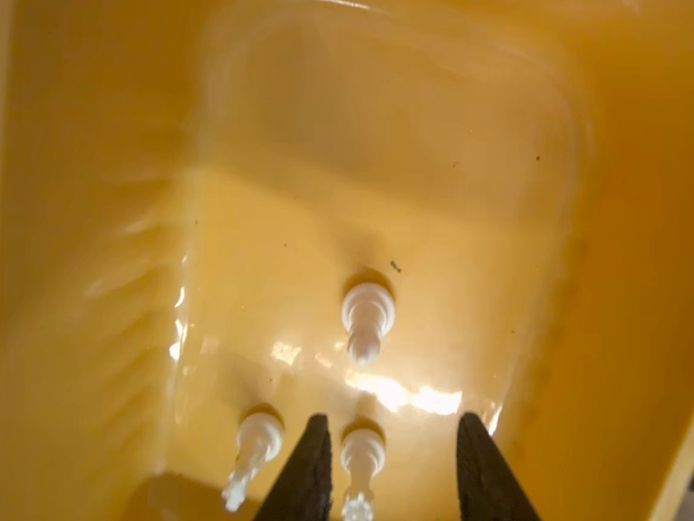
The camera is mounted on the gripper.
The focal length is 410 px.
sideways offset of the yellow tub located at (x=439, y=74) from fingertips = 1.7 cm right
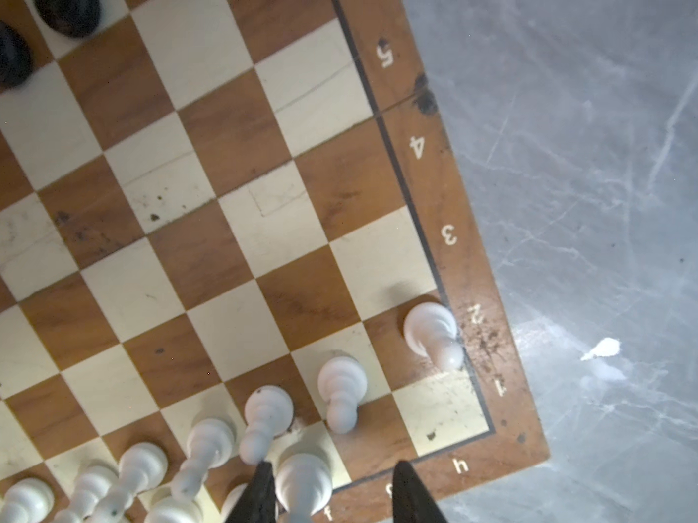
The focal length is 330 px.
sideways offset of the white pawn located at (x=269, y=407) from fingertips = 2.0 cm left
